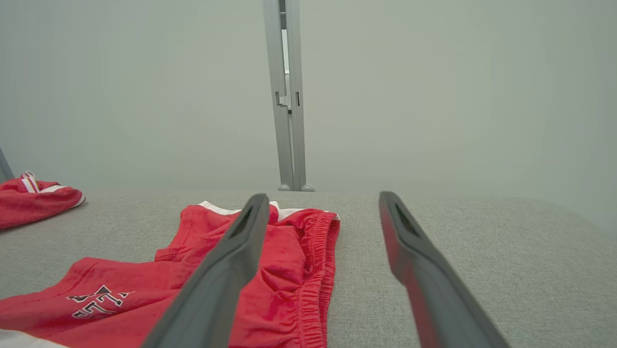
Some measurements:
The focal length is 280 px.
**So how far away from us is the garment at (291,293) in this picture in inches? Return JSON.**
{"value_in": 9.2}

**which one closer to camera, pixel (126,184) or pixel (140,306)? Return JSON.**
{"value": "pixel (140,306)"}

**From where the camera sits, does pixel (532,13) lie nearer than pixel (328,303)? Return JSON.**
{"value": false}

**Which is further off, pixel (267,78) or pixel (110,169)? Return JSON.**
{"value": "pixel (110,169)"}

